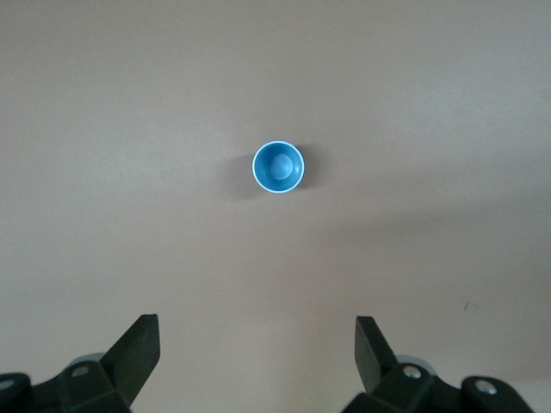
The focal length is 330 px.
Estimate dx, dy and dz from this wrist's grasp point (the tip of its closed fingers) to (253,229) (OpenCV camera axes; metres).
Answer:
(-0.035, -0.027, 0.455)

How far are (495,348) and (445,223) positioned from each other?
27.2 centimetres

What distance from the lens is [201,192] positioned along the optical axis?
0.612 meters

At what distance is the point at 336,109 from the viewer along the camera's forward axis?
23.10 inches

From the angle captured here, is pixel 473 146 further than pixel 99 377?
Yes

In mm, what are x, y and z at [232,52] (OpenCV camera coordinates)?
(-79, -275, 577)

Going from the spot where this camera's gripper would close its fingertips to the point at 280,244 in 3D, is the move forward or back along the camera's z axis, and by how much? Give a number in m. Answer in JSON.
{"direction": "forward", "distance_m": 0.458}

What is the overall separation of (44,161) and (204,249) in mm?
336

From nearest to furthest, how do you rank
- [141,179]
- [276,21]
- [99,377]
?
[99,377] < [276,21] < [141,179]

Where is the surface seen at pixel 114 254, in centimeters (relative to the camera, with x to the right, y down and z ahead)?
(-31.2, 8.4, 63.1)

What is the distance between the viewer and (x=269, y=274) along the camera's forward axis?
2.069ft

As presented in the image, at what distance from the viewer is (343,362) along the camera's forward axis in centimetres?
65.2

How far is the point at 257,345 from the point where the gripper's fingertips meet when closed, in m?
0.527

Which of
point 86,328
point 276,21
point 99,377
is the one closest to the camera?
point 99,377

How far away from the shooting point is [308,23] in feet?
1.863

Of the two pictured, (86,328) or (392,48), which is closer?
(392,48)

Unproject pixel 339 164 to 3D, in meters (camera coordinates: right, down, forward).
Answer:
(0.110, -0.082, 0.600)

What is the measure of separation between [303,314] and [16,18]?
734 millimetres

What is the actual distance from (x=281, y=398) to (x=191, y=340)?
0.706 ft

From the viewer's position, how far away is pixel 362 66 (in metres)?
0.576

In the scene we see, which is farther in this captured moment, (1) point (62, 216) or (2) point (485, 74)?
(1) point (62, 216)

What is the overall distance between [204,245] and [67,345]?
0.349 metres

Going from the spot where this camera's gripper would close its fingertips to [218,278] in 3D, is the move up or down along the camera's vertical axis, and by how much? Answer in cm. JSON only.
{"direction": "down", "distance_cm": 6.7}

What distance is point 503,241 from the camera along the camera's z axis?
612 mm

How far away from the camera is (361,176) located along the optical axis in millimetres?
602

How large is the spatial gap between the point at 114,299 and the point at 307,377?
40.9 centimetres

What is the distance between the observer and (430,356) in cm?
64.6
